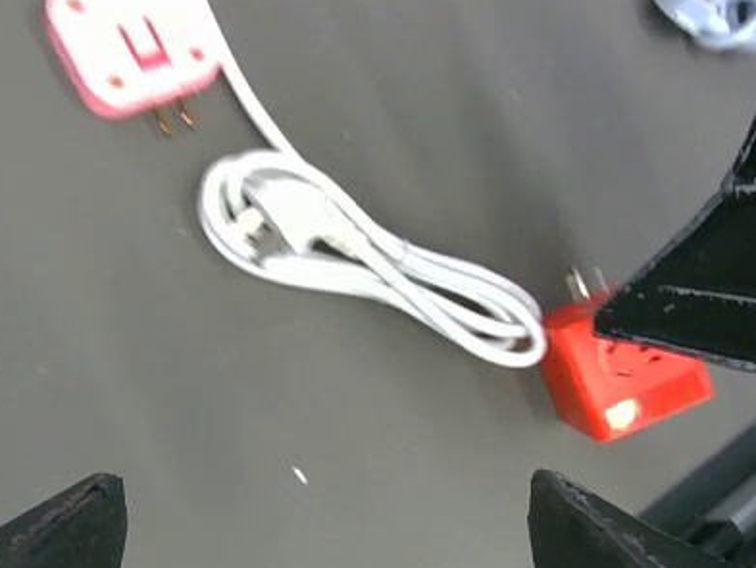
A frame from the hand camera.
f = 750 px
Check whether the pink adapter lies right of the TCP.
No
